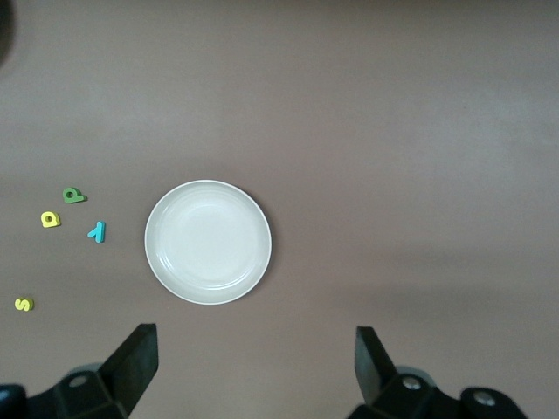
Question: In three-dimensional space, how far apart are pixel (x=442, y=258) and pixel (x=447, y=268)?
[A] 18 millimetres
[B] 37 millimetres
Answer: A

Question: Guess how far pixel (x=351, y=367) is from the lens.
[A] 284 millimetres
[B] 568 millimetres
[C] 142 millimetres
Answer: B

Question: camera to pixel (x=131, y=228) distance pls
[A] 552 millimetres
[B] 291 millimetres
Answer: A

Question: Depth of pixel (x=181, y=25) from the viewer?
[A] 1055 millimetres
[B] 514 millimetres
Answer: B

